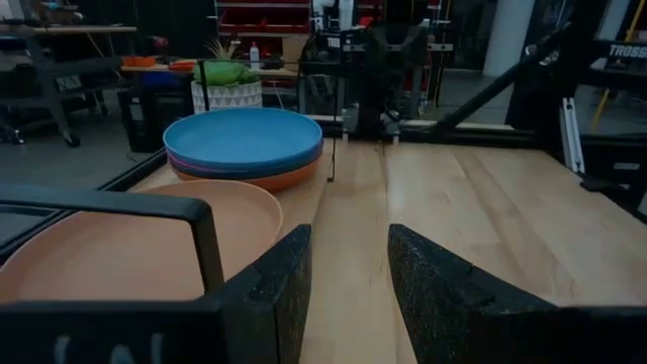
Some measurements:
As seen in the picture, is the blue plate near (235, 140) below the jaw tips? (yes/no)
no
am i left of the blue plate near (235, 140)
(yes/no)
no
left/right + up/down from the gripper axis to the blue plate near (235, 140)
5.5 inches left; 1.6 inches down
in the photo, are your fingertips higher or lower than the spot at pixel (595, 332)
higher
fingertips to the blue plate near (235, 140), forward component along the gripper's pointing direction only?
14.0 inches
